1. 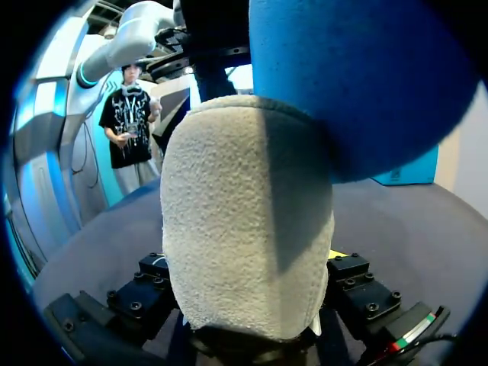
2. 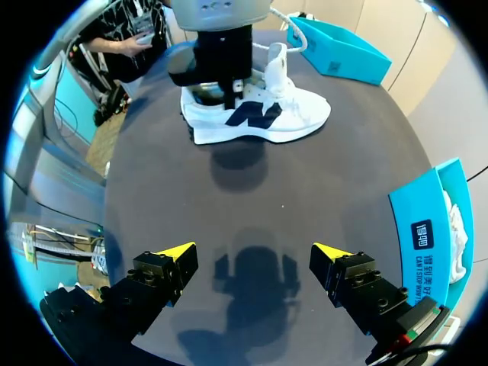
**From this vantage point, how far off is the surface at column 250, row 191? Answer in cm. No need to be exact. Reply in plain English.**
The camera's distance to the surface at column 250, row 191 comes out to 27cm.

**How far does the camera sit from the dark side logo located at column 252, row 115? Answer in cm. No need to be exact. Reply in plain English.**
In this image, the depth of the dark side logo located at column 252, row 115 is roughly 25cm.

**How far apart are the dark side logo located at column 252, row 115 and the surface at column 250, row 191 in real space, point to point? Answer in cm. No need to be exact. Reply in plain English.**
Taking depth into account, the dark side logo located at column 252, row 115 and the surface at column 250, row 191 are 13cm apart.

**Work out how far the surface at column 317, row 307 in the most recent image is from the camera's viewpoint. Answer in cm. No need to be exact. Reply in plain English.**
Seen from the camera, the surface at column 317, row 307 in the most recent image lies at a depth of 20cm.

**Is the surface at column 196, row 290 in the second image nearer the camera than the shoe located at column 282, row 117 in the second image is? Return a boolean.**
true

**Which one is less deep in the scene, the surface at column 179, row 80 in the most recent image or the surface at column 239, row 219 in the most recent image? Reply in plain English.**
Comparing the surface at column 179, row 80 in the most recent image and the surface at column 239, row 219 in the most recent image, the smaller distance from the camera belongs to the surface at column 179, row 80 in the most recent image.

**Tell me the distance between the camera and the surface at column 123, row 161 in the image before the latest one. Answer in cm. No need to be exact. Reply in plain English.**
Along the camera's viewing axis, the surface at column 123, row 161 in the image before the latest one is 89cm out.

